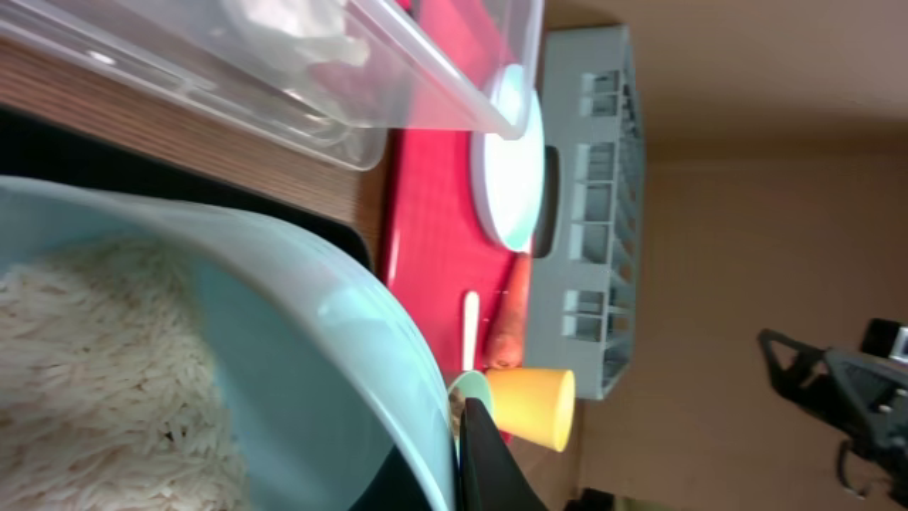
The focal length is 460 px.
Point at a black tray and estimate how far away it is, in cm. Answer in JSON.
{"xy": [46, 154], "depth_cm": 12.1}
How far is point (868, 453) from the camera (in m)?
0.43
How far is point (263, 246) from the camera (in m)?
0.09
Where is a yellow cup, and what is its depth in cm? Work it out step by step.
Pixel: (531, 391)
Edges: (527, 438), (531, 368)
Apparent size = sqrt((531 - 527)**2 + (438 - 368)**2) = 70 px
True size ~ 6.5 cm
Depth = focal length * true size / apparent size = 460 * 6.5 / 70 = 42.7 cm
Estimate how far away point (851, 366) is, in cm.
42.2
